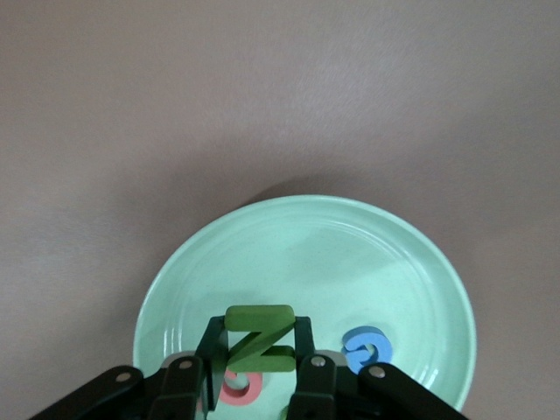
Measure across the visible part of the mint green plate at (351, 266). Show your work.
Real span: about 17.7 cm
Edges: (157, 277), (471, 310)
Span in the image = sqrt((471 - 157)^2 + (310 - 277)^2) = 316 px
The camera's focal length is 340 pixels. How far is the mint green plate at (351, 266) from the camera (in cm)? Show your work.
Distance from the camera = focal length * real span / span in the image = 340 * 17.7 / 316 = 19.0 cm
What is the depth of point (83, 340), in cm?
21.8
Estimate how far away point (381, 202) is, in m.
0.21
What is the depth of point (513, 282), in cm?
21.8
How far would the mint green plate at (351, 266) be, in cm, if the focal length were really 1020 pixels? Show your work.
Distance from the camera = focal length * real span / span in the image = 1020 * 17.7 / 316 = 57.1 cm
